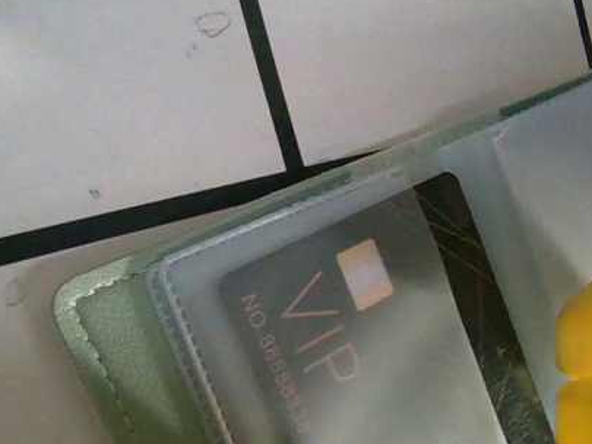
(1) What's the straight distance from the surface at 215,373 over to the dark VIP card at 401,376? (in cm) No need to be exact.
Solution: 4 centimeters
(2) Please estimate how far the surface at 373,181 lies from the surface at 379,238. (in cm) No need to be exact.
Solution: 1 centimeter
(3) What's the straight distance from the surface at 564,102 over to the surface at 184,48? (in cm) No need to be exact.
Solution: 9 centimeters
